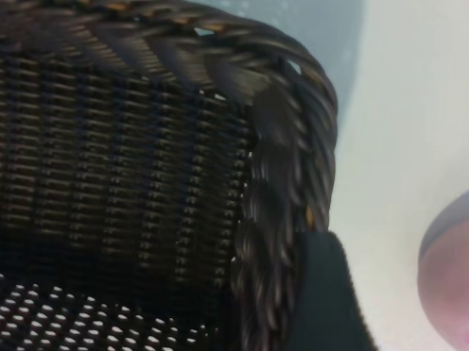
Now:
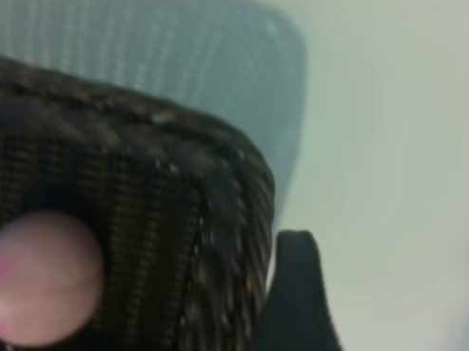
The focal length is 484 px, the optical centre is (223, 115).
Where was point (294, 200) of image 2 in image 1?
[354, 129]
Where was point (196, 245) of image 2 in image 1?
[245, 180]
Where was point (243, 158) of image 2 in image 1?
[300, 72]
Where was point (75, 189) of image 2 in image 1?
[115, 122]
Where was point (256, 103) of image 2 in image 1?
[310, 21]
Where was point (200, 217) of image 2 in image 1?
[249, 150]
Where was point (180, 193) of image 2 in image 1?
[227, 125]
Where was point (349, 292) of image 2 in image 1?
[416, 229]
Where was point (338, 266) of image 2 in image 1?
[403, 200]
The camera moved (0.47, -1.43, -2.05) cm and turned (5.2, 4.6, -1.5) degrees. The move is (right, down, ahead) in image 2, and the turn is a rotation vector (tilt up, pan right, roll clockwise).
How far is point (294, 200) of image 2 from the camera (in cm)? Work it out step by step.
In image 1: (354, 129)
Lens distortion: small
Without the rotation = (354, 129) rotated by (-5.2, -4.6, 1.5) degrees = (313, 175)
Parallax in y = 175 - 200 = -25 px
Pixels from centre = 175 - 115 = 60 px
Depth = (focal length * move down - pixels from centre * move ahead) / parallax = (484 * (-1.43) - 60 * (-2.05)) / (-25) = (-692.12 - (-123)) / (-25) = -569.12 / (-25) = 22.8 cm
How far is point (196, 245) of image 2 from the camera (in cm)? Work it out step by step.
In image 1: (245, 180)
Lens distortion: small
Without the rotation = (245, 180) rotated by (-5.2, -4.6, 1.5) degrees = (204, 225)
Parallax in y = 225 - 245 = -20 px
Pixels from centre = 225 - 115 = 110 px
Depth = (focal length * move down - pixels from centre * move ahead) / parallax = (484 * (-1.43) - 110 * (-2.05)) / (-20) = (-692.12 - (-225.5)) / (-20) = -466.62 / (-20) = 23.3 cm
